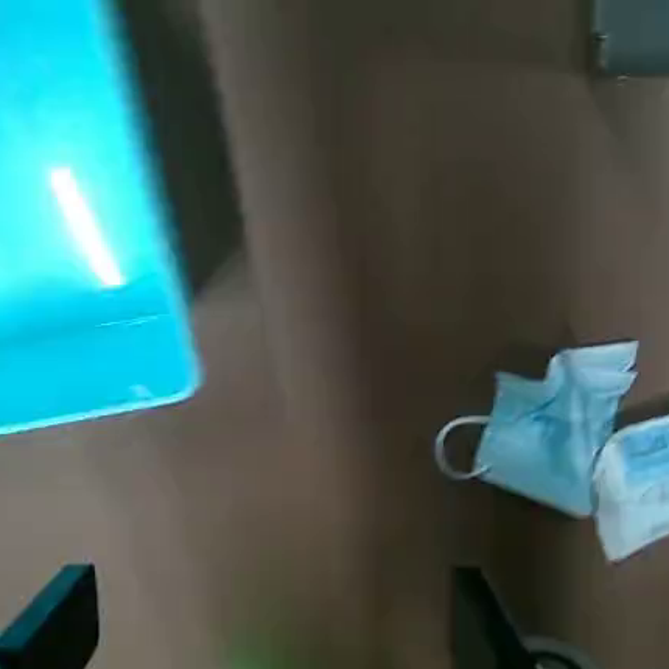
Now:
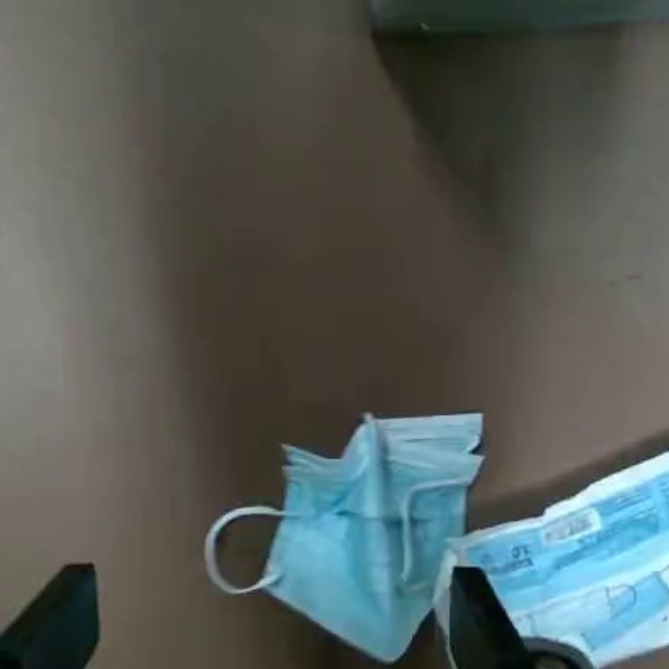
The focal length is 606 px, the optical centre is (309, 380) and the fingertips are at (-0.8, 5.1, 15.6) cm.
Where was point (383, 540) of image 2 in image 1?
[580, 436]
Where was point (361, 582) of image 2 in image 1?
[558, 465]
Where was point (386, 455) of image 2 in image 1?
[575, 376]
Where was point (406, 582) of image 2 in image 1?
[588, 464]
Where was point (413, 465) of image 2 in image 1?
[590, 382]
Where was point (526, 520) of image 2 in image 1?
[665, 416]
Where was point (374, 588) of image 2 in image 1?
[572, 469]
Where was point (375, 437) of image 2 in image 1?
[567, 364]
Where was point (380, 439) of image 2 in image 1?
[570, 365]
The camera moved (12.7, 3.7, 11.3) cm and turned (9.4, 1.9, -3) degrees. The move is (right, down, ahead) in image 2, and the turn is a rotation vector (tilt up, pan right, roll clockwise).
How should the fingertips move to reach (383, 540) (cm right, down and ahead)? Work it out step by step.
Same point in image 1: (580, 436)
Lens distortion: small
Without the rotation = (580, 436) rotated by (-9.4, -1.9, 3) degrees = (558, 551)
Parallax in x = 558 - 383 = 175 px
Pixels from centre = 558 - 309 = 249 px
Depth = (focal length · move right - pixels from centre · move ahead) / parallax = (606 · 12.7 - 249 · 11.3) / 175 = (7696.2 - 2813.7) / 175 = 4882.5 / 175 = 27.9 cm
Right of the camera = (x - centre x) · depth / focal length = (383 - 309) · 27.9 / 606 = 3.4 cm
Down from the camera = (y - centre y) · depth / focal length = (540 - 380) · 27.9 / 606 = 7.4 cm
From the fingertips = (right, down, depth) - fingertips = (3.4, 7.4, 27.9) - (-0.8, 5.1, 15.6) = (4.2, 2.3, 12.3) cm
Between the fingers? no
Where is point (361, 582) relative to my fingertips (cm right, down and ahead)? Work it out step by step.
Same point in image 1: (558, 465)
Lens distortion: small
Without the rotation = (558, 465) rotated by (-9.4, -1.9, 3) degrees = (536, 581)
Parallax in x = 536 - 361 = 175 px
Pixels from centre = 536 - 309 = 227 px
Depth = (focal length · move right - pixels from centre · move ahead) / parallax = (606 · 12.7 - 227 · 11.3) / 175 = (7696.2 - 2565.1) / 175 = 5131.1 / 175 = 29.3 cm
Right of the camera = (x - centre x) · depth / focal length = (361 - 309) · 29.3 / 606 = 2.5 cm
Down from the camera = (y - centre y) · depth / focal length = (582 - 380) · 29.3 / 606 = 9.8 cm
From the fingertips = (right, down, depth) - fingertips = (2.5, 9.8, 29.3) - (-0.8, 5.1, 15.6) = (3.3, 4.7, 13.7) cm
Between the fingers? no
